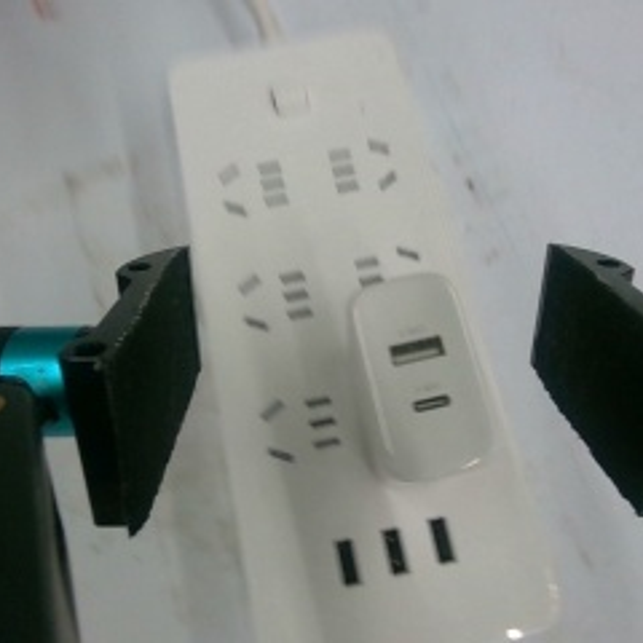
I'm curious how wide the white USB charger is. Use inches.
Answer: 1.4
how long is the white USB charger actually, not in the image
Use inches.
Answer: 2.5
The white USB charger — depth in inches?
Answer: 6.9
